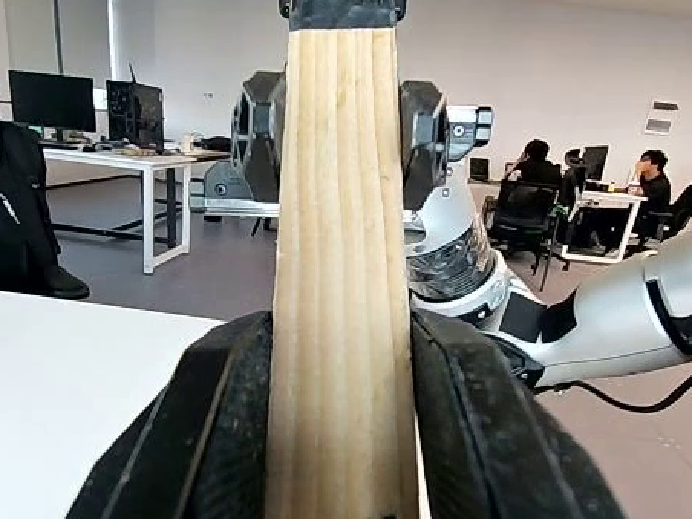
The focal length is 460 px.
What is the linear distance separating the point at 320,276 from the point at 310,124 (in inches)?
1.56

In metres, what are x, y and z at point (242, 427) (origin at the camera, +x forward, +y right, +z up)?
(0.068, -0.016, -0.025)

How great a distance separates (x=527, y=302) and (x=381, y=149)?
26.8 centimetres

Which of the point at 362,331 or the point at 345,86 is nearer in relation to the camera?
the point at 362,331

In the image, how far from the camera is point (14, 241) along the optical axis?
3.460ft

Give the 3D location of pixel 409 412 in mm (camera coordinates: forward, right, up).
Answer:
(83, 12, -28)

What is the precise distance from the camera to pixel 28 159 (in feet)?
3.725

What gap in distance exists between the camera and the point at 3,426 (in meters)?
0.432

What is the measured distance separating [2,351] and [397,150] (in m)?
0.649

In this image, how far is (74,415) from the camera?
459mm

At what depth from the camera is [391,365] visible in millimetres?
86

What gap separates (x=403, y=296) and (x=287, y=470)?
1.55 inches

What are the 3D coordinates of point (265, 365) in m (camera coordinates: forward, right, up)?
(0.083, -0.015, -0.019)

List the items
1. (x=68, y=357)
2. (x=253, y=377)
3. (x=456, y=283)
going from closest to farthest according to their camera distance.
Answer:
1. (x=253, y=377)
2. (x=456, y=283)
3. (x=68, y=357)

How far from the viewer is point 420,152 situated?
11.8cm

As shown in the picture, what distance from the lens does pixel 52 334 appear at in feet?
2.029

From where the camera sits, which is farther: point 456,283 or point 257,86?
point 456,283

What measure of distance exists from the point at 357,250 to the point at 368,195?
0.014 meters

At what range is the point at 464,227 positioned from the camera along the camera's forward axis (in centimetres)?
29.9

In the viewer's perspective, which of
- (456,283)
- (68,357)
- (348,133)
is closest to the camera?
(348,133)

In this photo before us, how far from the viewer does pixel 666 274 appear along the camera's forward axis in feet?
0.992

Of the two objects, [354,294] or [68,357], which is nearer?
[354,294]
